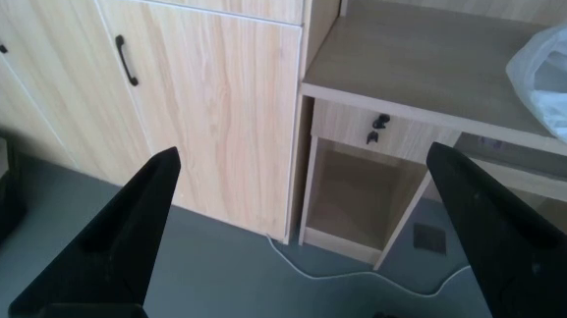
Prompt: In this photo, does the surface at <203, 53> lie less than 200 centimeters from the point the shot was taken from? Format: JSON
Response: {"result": true}

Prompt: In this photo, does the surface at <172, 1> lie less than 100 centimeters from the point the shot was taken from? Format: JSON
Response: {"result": true}

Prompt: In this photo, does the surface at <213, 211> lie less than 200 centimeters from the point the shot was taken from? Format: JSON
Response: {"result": true}

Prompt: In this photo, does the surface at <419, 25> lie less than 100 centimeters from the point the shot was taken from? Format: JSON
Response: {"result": true}

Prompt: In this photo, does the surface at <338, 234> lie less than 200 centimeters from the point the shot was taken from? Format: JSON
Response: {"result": true}

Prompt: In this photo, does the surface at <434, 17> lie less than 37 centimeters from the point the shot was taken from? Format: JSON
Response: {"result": false}

